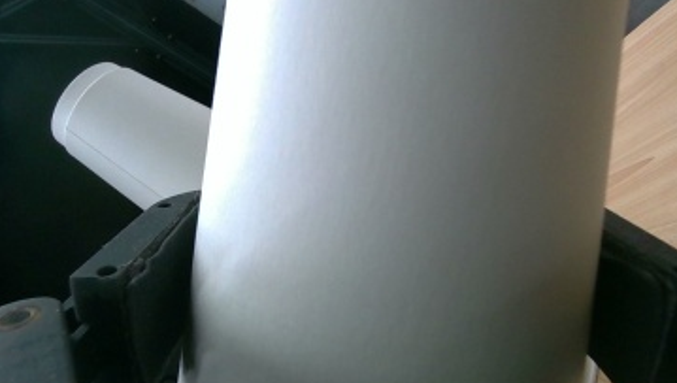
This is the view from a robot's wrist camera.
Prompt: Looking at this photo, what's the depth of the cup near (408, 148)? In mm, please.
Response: Somewhere near 55 mm.

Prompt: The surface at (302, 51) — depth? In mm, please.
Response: 57 mm or so.

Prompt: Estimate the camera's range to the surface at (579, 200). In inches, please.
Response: Around 2.5 in.

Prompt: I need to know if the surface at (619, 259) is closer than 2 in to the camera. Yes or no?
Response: no

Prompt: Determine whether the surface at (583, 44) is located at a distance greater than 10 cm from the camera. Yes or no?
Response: no

